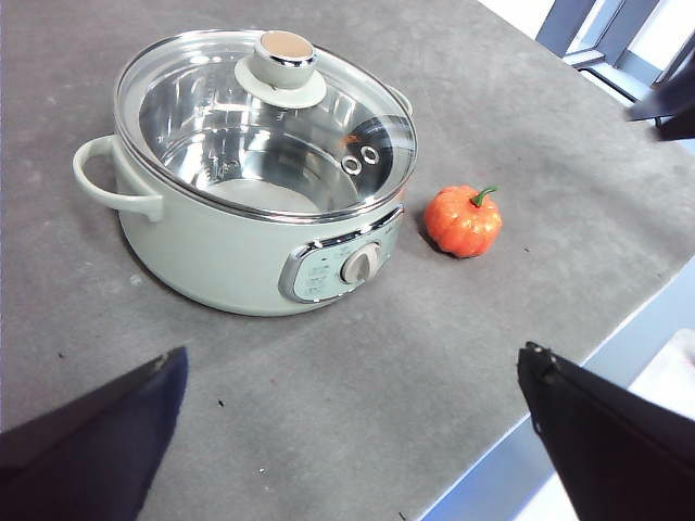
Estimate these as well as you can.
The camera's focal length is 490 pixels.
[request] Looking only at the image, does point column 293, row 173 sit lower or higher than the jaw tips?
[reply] Higher.
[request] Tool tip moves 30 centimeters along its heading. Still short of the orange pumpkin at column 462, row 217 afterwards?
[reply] Yes.
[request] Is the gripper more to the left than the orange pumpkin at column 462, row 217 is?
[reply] Yes.
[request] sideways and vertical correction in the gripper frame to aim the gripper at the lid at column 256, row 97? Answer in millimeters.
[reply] 73 millimeters to the left; 58 millimeters up.
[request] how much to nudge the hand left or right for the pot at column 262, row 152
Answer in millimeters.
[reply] 96 millimeters to the left.
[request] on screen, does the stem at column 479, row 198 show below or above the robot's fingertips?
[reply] Above.
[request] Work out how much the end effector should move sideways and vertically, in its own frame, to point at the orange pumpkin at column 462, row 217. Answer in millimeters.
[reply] 111 millimeters to the right; 66 millimeters down.
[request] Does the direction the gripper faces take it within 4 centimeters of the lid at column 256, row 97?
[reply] No.
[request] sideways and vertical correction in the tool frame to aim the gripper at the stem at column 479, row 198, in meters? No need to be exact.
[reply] 0.13 meters to the right; 0.05 meters down.
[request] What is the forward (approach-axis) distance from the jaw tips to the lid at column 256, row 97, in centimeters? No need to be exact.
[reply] 27 centimeters.
